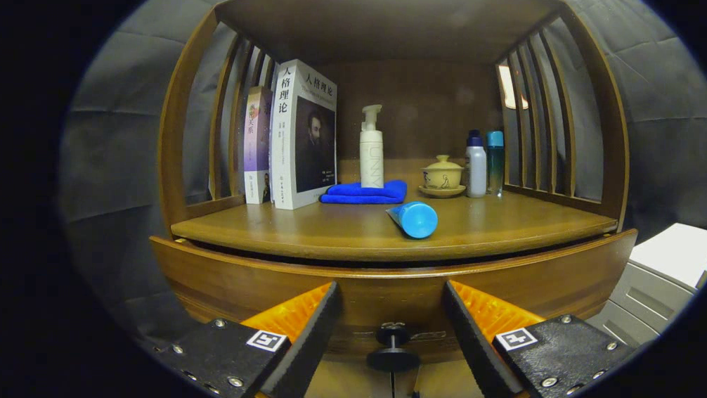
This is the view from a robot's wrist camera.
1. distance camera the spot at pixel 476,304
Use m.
It's 0.104m away.
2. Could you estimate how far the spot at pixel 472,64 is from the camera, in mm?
Roughly 418mm.
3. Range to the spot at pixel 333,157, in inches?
Looks like 18.1in.
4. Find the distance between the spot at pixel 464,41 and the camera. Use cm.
Approximately 31.7cm.
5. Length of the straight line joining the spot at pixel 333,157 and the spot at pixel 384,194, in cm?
15.6cm or so.
